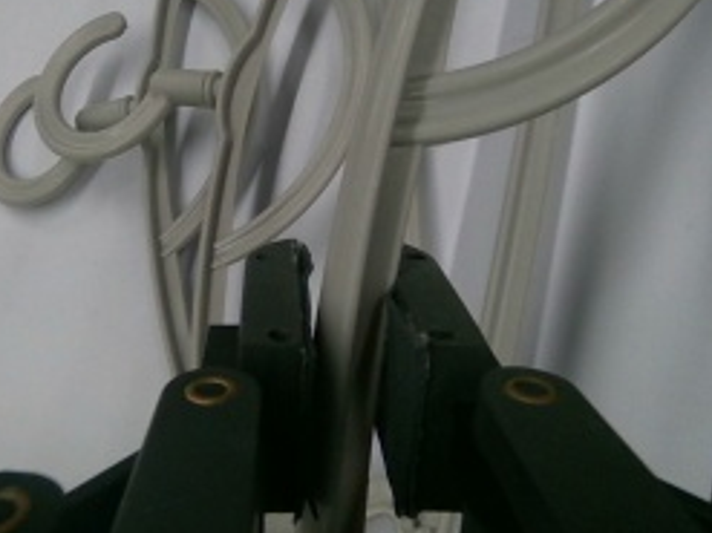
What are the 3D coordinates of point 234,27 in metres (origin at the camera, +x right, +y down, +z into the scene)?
(-0.047, -0.093, 0.236)

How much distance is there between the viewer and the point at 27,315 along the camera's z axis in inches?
9.28

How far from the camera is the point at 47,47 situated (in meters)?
0.265

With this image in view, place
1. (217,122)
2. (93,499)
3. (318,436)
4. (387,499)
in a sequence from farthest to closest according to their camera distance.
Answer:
(217,122) → (387,499) → (318,436) → (93,499)

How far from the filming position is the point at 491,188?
202 millimetres

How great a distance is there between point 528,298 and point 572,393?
0.399ft

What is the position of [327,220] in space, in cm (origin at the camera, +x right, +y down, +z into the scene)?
(-1.0, -1.6, 21.2)

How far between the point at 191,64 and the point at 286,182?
0.228 feet

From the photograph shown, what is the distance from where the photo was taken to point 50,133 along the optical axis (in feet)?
0.725

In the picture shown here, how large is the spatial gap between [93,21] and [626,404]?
22.7cm

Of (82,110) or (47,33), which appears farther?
(47,33)

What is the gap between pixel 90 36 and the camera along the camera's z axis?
23.2 centimetres

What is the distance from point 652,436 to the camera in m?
0.178

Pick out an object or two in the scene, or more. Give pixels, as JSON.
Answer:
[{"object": "top hanger", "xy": [410, 96]}]

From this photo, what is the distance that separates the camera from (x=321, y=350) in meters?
0.089

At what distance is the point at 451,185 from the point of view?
206 mm

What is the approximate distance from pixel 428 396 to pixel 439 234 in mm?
129

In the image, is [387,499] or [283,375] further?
[387,499]
